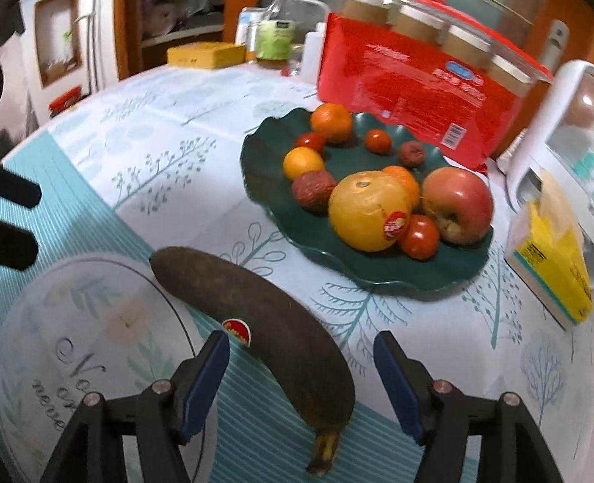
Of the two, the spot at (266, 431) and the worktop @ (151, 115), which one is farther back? the worktop @ (151, 115)
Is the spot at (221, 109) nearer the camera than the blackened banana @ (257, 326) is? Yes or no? no
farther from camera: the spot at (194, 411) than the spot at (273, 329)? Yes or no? no
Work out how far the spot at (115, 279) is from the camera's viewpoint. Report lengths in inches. around 5.7 in
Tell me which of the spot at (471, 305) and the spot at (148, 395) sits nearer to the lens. the spot at (148, 395)
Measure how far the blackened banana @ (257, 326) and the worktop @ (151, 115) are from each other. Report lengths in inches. around 13.4 in
